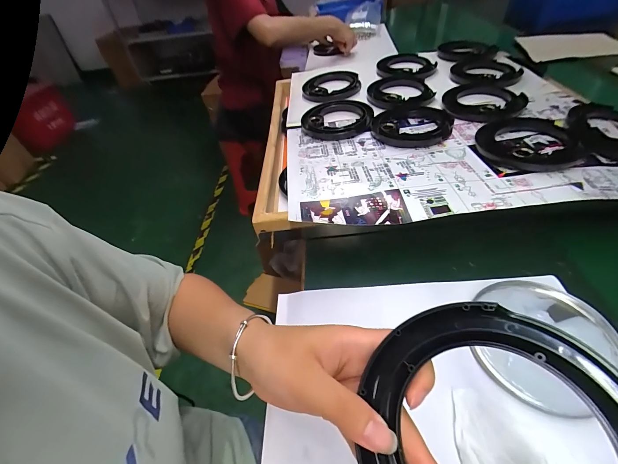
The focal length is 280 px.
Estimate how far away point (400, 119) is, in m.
0.475
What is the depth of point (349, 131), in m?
0.516
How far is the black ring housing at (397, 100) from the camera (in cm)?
57.6
